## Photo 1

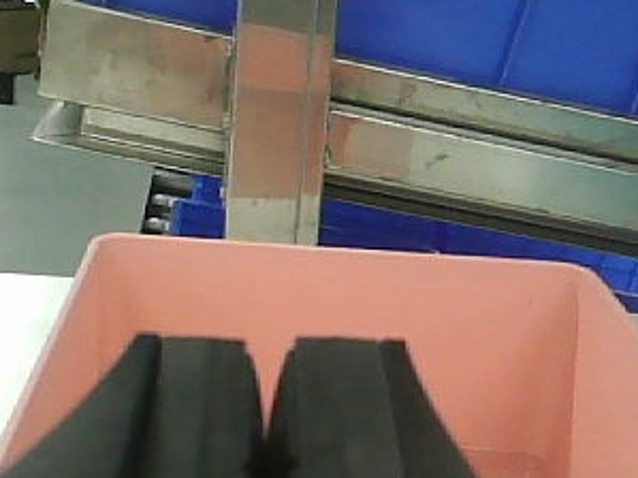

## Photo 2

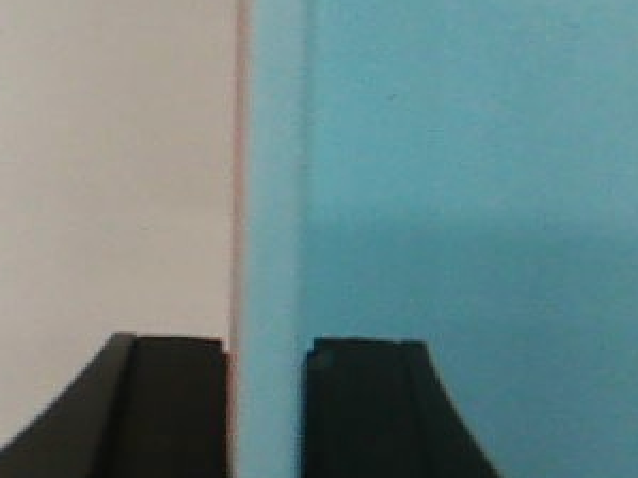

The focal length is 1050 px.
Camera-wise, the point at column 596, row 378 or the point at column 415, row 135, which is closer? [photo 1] the point at column 596, row 378
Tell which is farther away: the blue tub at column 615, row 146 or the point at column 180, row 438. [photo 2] the blue tub at column 615, row 146
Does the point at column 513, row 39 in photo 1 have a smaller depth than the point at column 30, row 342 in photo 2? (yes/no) no
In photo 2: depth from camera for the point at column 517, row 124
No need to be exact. 187 mm
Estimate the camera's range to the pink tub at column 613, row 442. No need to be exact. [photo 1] 477 mm
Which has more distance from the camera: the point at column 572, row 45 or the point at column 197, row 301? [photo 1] the point at column 572, row 45
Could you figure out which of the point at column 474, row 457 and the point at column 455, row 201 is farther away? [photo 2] the point at column 455, row 201
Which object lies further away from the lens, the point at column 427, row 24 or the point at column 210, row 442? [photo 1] the point at column 427, row 24
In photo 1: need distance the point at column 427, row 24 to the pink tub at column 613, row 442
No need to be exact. 359 mm
